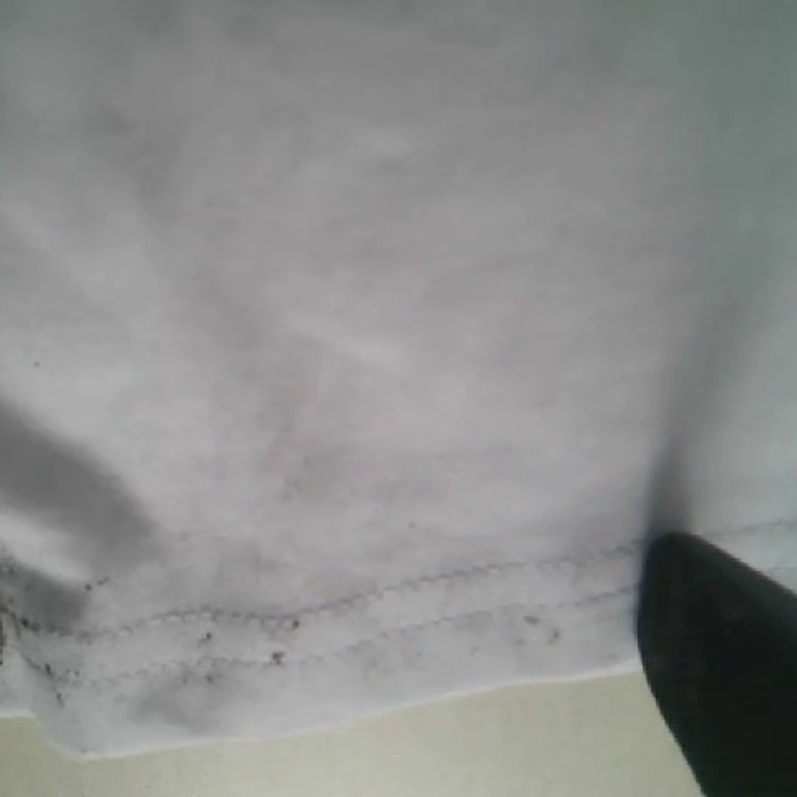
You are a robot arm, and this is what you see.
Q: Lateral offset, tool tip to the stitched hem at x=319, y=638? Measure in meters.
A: left by 0.001
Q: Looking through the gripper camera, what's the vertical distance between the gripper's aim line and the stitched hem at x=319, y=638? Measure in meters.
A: down by 0.009
